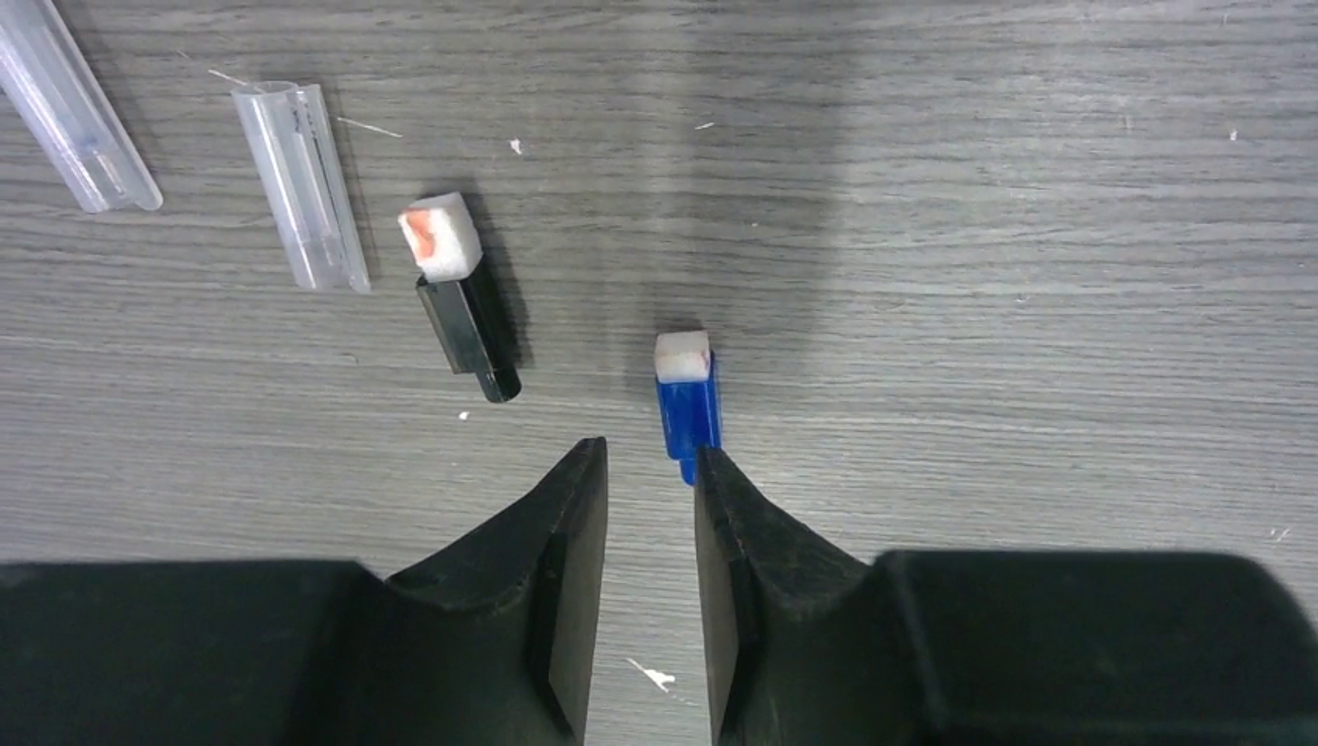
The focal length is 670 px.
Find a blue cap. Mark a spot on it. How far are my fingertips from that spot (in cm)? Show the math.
Where the fingertips would meet: pixel (647, 457), depth ≈ 14.9 cm
Blue cap: pixel (689, 400), depth ≈ 14.9 cm
Forward = object depth − fingertip depth = 14.9 − 14.9 = 0.0 cm
Right of the fingertips ≈ 0.9 cm
Down from the fingertips ≈ -1.3 cm
Distance = √(forward² + right² + down²) = √(0.0² + 0.9² + (-1.3)²) = 1.6 cm
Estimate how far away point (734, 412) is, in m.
0.164
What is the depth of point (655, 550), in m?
0.198
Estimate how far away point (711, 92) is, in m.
0.121
